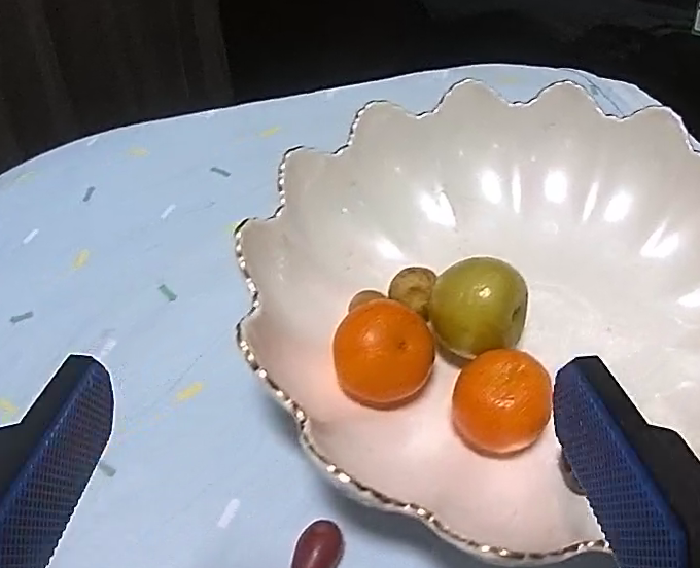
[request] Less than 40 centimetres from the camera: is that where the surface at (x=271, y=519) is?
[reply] yep
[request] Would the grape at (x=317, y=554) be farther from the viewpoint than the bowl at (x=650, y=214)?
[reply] nope
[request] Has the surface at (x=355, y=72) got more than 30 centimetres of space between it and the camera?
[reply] yep
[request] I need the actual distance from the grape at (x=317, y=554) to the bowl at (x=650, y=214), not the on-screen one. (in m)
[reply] 0.256 metres
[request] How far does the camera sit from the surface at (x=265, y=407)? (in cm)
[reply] 29.6 centimetres
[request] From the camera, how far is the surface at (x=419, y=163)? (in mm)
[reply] 360 millimetres
